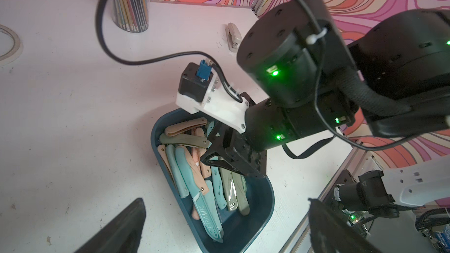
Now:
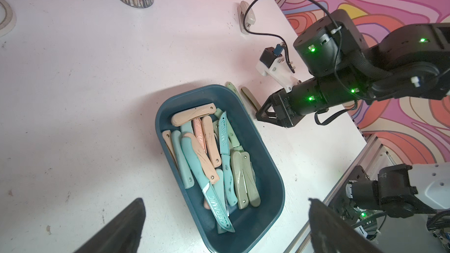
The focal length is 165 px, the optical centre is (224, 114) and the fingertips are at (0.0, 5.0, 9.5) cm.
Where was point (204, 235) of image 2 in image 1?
[196, 239]
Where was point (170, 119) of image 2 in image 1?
[164, 131]
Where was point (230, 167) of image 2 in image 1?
[220, 177]
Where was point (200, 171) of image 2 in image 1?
[192, 182]
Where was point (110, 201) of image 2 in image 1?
[108, 211]
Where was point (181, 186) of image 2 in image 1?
[176, 196]
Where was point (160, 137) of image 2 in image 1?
[154, 150]
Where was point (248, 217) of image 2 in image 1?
[238, 225]
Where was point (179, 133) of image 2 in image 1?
[173, 147]
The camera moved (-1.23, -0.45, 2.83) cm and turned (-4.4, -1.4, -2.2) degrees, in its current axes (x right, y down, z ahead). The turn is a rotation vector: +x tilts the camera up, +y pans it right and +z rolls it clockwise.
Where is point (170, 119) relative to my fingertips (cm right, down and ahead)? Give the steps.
In image 1: (164, 131)
Lens distortion: small
Corrected for the turn = (164, 131) rotated by (4.4, 1.4, 2.2) degrees = (168, 116)
Disparity in y = 116 − 119 = -3 px, too small to triangulate
Estimated depth ≈ 30.2 cm
Right of the camera = (x − centre x) × depth / focal length = (170 − 224) × 30.2 / 165 = -9.9 cm
Down from the camera = (y − centre y) × depth / focal length = (119 − 114) × 30.2 / 165 = 0.9 cm
Offset = (right, down, depth) − fingertips = (-9.9, 0.9, 30.2) − (0.0, 5.0, 9.5) = (-9.9, -4.1, 20.7) cm
Would the fingertips close on that exact spot? no
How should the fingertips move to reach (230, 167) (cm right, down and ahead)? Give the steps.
In image 1: (220, 177)
Lens distortion: small
Corrected for the turn = (220, 177) rotated by (4.4, 1.4, 2.2) degrees = (222, 163)
Disparity in x = 222 − 230 = -8 px, too small to triangulate
Estimated depth ≈ 31.7 cm
Right of the camera ≈ 1.3 cm
Down from the camera ≈ 9.6 cm
Offset = (right, down, depth) − fingertips = (1.3, 9.6, 31.7) − (0.0, 5.0, 9.5) = (1.3, 4.6, 22.2) cm
Would the fingertips close on that exact spot? no
